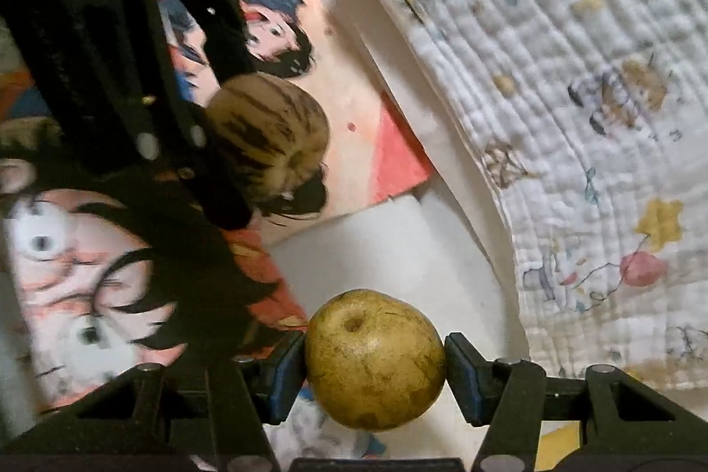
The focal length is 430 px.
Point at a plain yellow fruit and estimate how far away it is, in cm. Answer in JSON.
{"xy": [373, 352], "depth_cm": 12.0}
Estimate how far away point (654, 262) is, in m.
0.211
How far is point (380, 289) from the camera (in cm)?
26.9
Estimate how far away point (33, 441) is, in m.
0.048
